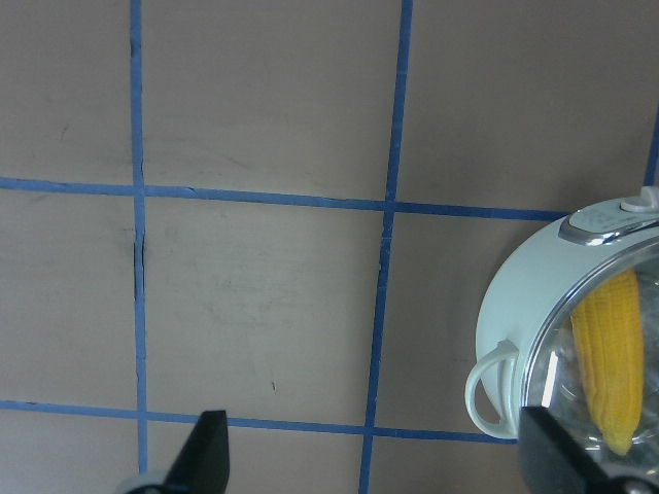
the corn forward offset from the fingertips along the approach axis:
21.5 cm
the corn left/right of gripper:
right
